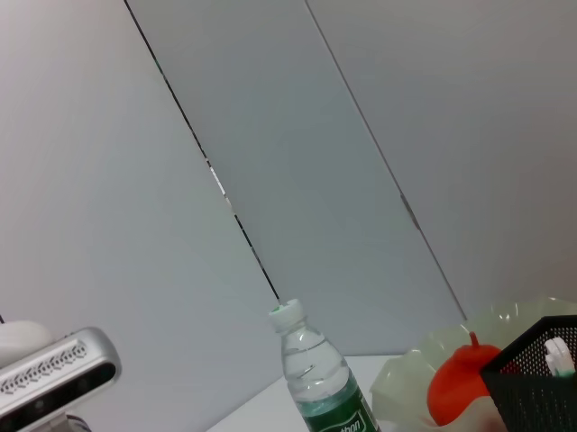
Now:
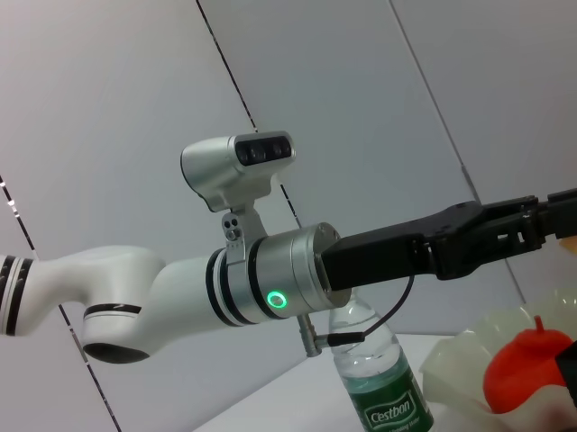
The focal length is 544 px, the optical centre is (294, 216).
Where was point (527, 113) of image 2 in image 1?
[454, 146]
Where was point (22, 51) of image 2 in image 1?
out of view
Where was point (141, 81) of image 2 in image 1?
[92, 120]
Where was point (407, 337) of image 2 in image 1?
[358, 358]
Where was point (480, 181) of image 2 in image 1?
[417, 208]
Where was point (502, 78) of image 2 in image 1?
[430, 115]
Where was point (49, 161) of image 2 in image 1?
out of view
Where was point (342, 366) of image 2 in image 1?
[295, 391]
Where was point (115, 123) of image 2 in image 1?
[66, 162]
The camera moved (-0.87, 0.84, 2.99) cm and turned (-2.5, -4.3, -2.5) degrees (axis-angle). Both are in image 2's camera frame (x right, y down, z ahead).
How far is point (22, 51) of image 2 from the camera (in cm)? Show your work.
Same point in image 1: out of view, so can't triangulate
Depth by eye ≈ 83.3 cm
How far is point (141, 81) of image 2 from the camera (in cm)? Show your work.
Same point in image 1: (92, 120)
Lens distortion: small
Without the rotation = (92, 120) rotated by (2.5, 4.3, 2.5) degrees = (140, 90)
Parallax in y = 90 - 81 = 9 px, too small to triangulate
Depth by eye ≈ 90.0 cm
